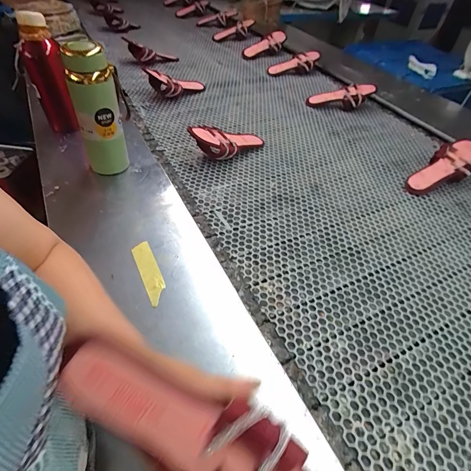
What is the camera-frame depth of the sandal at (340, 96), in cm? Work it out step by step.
Edge pixels: (308, 106), (376, 86)
Actual span across the line of sight: about 24.2 cm
Span in the image = sqrt((376 - 308)^2 + (106 - 86)^2) = 71 px
Focal length: about 300 px
Depth = focal length * actual span / span in the image = 300 * 24.2 / 71 = 102.3 cm
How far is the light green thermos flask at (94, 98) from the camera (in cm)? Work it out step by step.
Edge pixels: (81, 38), (116, 174)
Actual span across the line of sight: about 27.4 cm
Span in the image = sqrt((116 - 81)^2 + (174 - 38)^2) = 140 px
Depth = focal length * actual span / span in the image = 300 * 27.4 / 140 = 58.7 cm
